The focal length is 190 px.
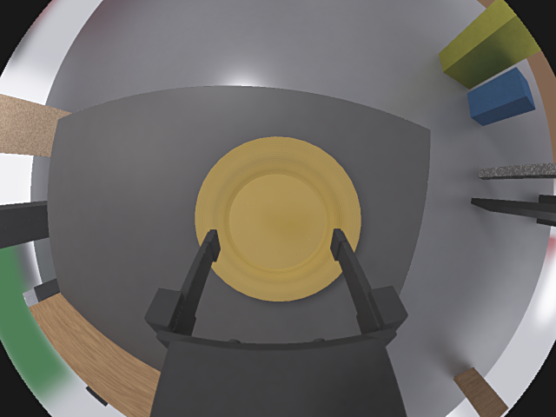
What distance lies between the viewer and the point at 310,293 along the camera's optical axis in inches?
10.73

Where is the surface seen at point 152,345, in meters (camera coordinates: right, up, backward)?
(-0.331, -0.361, -0.335)

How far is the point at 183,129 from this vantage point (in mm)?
283

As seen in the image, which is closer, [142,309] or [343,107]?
[343,107]

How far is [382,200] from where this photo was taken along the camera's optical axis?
10.57 inches

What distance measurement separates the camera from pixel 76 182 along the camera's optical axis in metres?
0.317

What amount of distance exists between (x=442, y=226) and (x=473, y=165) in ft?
1.803

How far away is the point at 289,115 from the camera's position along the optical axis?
0.882 feet

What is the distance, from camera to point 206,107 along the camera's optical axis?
277mm

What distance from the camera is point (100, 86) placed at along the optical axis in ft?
3.222

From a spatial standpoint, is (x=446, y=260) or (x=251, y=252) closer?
(x=251, y=252)

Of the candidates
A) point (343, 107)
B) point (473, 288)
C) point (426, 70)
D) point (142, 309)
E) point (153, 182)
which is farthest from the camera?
point (473, 288)

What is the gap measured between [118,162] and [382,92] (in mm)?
1239

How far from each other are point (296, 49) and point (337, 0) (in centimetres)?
75.2

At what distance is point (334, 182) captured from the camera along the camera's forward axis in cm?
26.0

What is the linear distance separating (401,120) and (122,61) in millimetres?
2129

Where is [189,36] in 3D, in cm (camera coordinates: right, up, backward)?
(-65.4, 127.8, -89.6)
